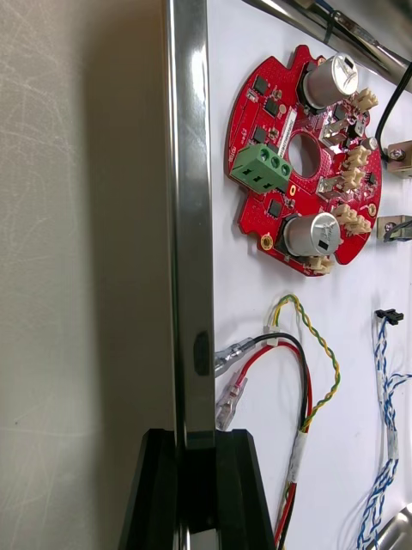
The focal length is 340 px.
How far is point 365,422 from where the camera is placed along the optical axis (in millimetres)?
244

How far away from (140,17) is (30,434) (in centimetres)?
15.2

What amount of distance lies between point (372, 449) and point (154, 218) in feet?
0.802

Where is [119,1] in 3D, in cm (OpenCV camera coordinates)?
(-2.8, -9.6, 11.8)

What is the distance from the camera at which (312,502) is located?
0.213 metres

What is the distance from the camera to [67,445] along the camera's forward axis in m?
0.119

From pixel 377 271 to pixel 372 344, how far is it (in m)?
0.053

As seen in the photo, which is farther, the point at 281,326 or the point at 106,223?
the point at 281,326

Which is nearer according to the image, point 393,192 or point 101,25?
point 101,25

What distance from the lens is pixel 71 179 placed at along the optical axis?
113mm

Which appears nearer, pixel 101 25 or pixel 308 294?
pixel 101 25

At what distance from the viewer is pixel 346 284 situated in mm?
221

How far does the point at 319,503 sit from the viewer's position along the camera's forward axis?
21.8cm

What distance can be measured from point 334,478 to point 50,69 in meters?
0.273

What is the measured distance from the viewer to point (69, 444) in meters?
0.119

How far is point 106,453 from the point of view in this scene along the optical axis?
5.03 inches

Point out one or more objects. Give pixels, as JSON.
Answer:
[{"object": "metal tray", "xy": [190, 171]}, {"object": "black cable", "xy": [303, 363]}, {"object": "round red circuit board", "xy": [301, 159]}]

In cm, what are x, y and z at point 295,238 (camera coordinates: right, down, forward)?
(4.9, -1.8, 17.1)
